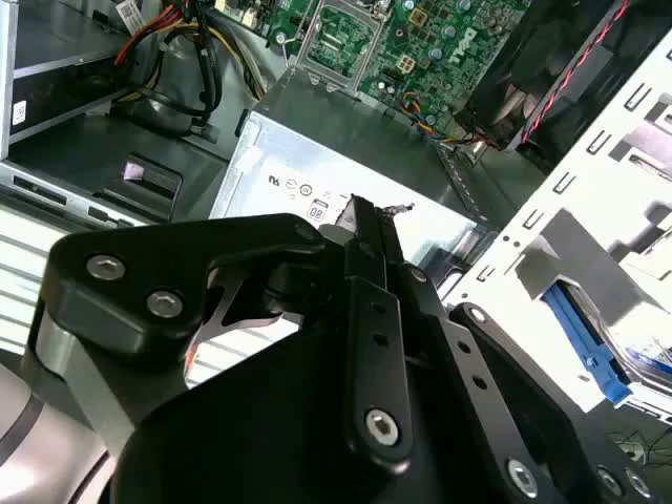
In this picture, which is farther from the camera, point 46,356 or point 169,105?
point 169,105

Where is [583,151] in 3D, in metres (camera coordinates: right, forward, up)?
(0.112, 0.186, 0.044)

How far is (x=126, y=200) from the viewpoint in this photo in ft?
0.730

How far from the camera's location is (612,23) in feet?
0.542

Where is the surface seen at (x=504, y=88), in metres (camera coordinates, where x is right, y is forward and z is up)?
(0.098, 0.238, 0.093)

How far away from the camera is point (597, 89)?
0.183 m

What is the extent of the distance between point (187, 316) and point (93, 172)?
243 millimetres

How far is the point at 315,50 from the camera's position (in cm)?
30.5

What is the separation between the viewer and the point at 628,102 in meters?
0.174

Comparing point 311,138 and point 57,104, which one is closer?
point 311,138

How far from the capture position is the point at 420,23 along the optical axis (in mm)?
292

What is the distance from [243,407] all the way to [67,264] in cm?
3.9

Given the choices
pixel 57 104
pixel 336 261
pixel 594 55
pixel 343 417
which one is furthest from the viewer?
pixel 57 104

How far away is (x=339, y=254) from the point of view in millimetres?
118

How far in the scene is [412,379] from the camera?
0.085 m

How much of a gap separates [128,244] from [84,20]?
30.4 centimetres

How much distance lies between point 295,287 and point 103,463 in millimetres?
407

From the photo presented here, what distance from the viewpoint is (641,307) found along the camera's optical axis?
0.266 meters

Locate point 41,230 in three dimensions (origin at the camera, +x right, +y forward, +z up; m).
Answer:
(-0.158, 0.222, 0.010)

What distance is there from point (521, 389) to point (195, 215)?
0.225 m

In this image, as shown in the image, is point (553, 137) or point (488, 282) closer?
point (553, 137)

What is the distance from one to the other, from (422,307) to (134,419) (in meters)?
0.068

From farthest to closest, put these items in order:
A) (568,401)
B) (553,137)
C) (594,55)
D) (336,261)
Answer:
(553,137) > (594,55) > (336,261) > (568,401)
